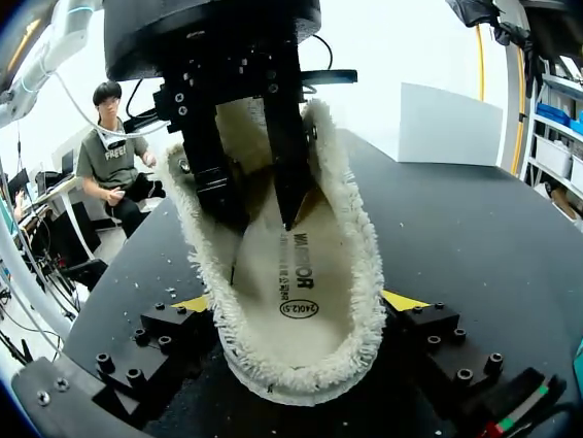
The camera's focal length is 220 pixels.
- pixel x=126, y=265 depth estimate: 161 mm
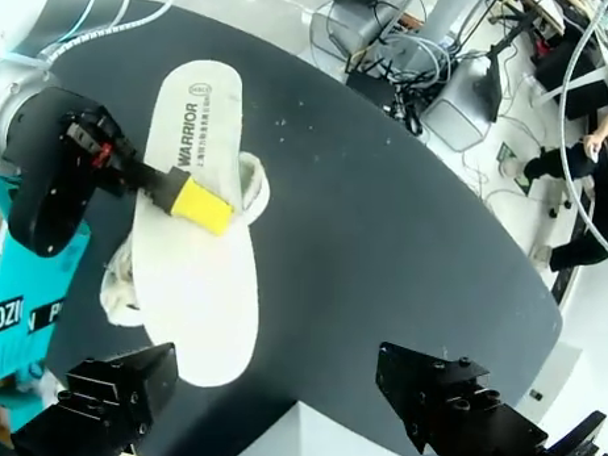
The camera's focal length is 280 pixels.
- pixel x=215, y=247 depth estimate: 173 mm
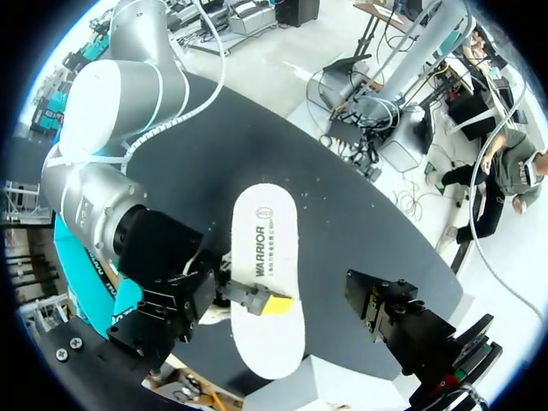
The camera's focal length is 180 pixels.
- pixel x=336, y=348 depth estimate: 318 mm
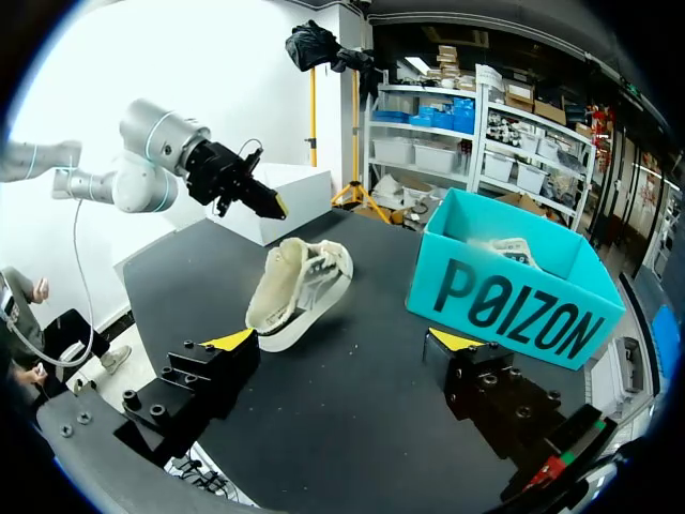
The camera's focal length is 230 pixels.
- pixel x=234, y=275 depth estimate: 462 mm
